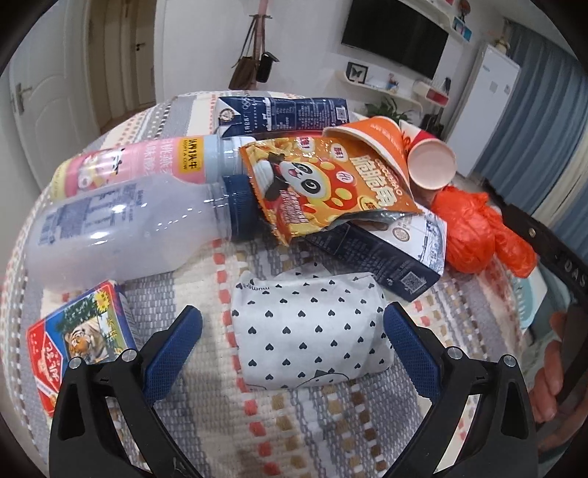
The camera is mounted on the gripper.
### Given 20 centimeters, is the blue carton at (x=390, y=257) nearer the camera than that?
yep

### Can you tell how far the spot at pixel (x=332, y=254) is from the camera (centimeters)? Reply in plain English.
In this image, the depth of the spot at pixel (x=332, y=254) is roughly 13.5 centimeters.

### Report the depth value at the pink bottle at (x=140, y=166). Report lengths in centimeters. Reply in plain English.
The range from the camera to the pink bottle at (x=140, y=166) is 9.6 centimeters.

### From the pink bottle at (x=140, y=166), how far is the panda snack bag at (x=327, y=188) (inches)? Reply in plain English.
The direct distance between the pink bottle at (x=140, y=166) and the panda snack bag at (x=327, y=188) works out to 4.0 inches.

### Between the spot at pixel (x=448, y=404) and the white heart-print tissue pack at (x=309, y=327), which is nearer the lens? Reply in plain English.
The white heart-print tissue pack at (x=309, y=327) and the spot at pixel (x=448, y=404) differ in depth, and the closer of them is the spot at pixel (x=448, y=404).

